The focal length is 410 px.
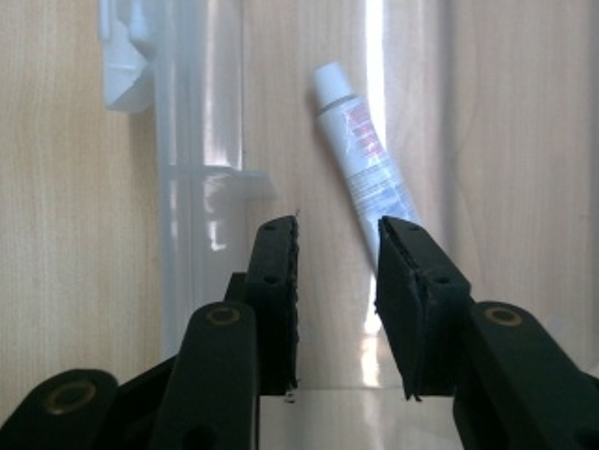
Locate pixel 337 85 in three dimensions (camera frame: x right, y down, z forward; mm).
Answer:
(17, -62, 181)

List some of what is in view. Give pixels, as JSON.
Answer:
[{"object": "ribbed bin wall", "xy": [188, 141]}]

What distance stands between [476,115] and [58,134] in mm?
195

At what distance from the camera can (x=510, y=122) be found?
0.629ft

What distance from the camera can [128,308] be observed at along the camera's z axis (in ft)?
0.624

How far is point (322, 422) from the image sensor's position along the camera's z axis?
19.2 centimetres

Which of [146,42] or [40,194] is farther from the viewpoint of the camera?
[40,194]

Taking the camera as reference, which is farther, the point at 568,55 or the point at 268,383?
the point at 568,55

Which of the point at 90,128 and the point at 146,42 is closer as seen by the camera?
the point at 146,42

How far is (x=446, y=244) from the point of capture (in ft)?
0.630

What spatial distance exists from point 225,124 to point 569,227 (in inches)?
6.73

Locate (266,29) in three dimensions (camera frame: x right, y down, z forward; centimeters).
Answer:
(-1.5, -9.1, 18.9)

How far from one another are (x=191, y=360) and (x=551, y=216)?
191 mm

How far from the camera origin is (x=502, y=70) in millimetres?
191

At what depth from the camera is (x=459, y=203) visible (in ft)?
0.629

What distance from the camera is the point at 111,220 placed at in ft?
0.621

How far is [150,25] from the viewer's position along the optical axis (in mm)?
96

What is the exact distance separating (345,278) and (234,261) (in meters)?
0.052
